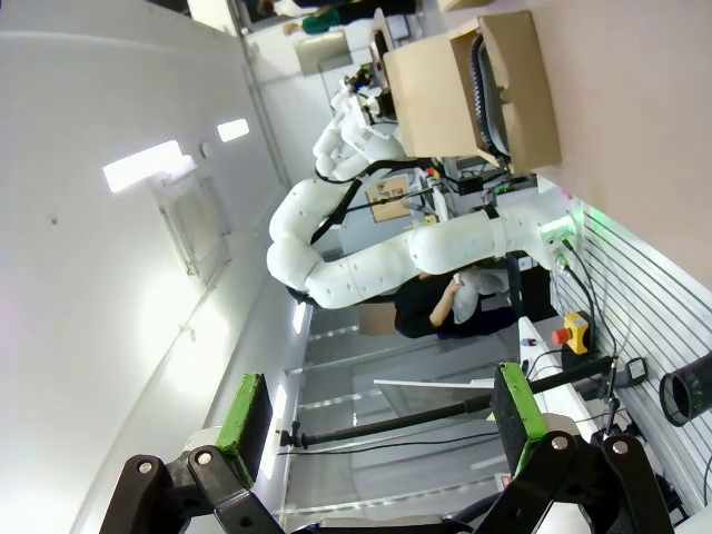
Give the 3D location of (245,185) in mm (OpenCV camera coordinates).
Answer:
(-1222, -997, 4304)

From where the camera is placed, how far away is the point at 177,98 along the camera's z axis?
3.12 meters

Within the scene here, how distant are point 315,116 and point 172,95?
3090 mm

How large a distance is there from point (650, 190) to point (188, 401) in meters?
2.55

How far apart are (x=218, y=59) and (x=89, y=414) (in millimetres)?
4267

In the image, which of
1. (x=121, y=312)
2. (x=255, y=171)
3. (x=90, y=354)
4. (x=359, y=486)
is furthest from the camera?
(x=255, y=171)

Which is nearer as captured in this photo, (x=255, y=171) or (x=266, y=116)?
(x=255, y=171)

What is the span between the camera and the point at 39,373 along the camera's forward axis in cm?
130.3

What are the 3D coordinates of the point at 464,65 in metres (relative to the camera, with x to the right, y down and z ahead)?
(0.199, -0.385, 0.657)

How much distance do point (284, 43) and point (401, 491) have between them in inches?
239.47

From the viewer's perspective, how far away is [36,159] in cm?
148.9

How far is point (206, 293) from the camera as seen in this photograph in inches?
115.41

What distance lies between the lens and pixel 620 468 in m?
0.09

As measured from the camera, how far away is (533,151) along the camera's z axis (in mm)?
548

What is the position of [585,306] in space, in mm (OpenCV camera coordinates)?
(557, 75, 874)

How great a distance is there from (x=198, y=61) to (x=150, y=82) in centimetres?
125.3

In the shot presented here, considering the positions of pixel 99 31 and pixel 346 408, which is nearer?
pixel 99 31

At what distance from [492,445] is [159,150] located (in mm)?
3688

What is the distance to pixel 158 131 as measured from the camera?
8.897ft

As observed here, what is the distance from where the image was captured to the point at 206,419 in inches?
96.49

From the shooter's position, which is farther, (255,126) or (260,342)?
(255,126)

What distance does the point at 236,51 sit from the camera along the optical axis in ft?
16.46

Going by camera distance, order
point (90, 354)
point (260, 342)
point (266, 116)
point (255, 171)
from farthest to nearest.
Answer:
point (266, 116), point (255, 171), point (260, 342), point (90, 354)
